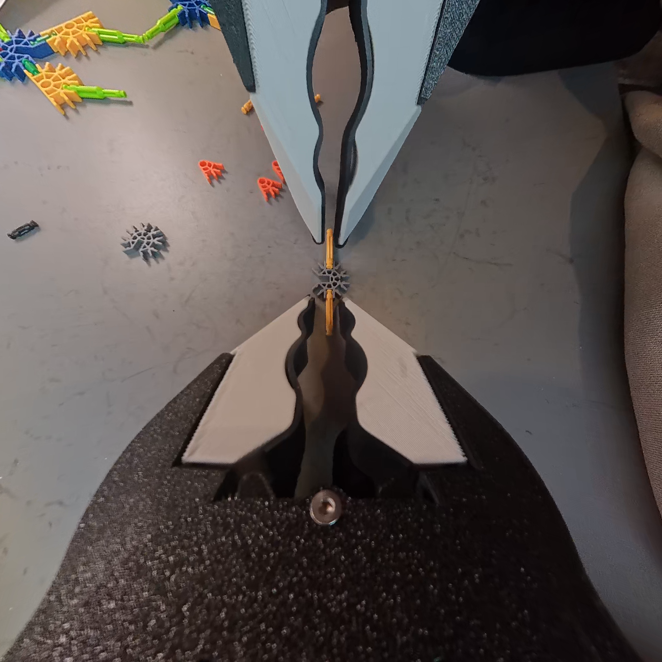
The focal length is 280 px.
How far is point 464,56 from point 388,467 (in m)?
0.273

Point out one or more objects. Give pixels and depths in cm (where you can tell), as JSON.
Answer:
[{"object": "built chain", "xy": [67, 40]}, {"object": "table", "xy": [465, 214], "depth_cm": 17.4}, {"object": "spare hub", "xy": [146, 241], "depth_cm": 15.7}]

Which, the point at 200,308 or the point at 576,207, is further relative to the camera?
the point at 576,207

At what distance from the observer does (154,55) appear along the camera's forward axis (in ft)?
0.639

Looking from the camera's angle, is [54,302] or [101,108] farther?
[101,108]

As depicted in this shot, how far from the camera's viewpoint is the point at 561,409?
14.6 cm

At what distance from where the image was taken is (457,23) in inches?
3.58

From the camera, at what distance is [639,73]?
0.690ft

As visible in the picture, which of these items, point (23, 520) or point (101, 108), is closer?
point (23, 520)

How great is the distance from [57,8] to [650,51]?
445mm

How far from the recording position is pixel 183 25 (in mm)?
202

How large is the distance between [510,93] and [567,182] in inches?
3.14

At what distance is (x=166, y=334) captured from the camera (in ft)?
0.484

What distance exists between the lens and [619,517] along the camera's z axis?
0.134m

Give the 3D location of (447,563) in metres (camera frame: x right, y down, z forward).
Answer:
(0.019, 0.038, 0.045)

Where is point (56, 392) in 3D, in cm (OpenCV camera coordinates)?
(-13.6, 3.1, 13.8)

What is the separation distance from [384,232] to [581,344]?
5.04 inches

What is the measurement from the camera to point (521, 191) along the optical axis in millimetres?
180
